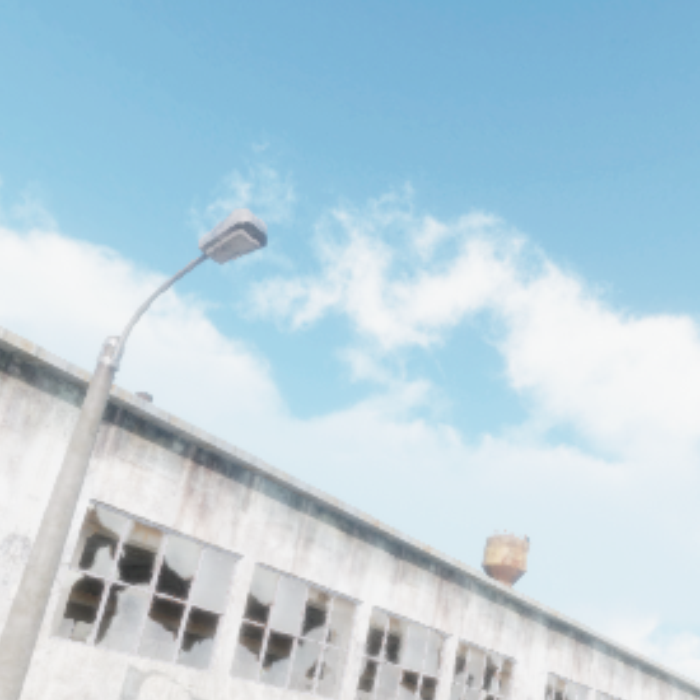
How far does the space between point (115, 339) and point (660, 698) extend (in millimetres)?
32135

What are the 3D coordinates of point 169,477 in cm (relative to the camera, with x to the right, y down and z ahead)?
(-356, 278, 1748)

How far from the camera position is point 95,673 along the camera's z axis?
15.4m

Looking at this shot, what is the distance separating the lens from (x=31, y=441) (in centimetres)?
1566

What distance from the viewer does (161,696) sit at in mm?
16209

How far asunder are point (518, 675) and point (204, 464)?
14.0m

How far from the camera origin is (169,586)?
35.5 meters

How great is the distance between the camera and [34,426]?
51.7 ft

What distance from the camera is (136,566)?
32.4 meters

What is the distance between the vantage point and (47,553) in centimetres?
1056

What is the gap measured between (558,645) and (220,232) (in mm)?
22513

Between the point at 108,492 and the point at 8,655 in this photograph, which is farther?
the point at 108,492

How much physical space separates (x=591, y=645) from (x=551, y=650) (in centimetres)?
336

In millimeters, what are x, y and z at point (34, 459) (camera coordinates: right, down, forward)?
(-5404, 2138, 15610)

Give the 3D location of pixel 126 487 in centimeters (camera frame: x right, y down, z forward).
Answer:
(-421, 285, 1674)

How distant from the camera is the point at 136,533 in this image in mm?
19961

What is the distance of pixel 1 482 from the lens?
49.6ft

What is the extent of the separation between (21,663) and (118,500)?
6.65 m

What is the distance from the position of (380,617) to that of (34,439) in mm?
13476
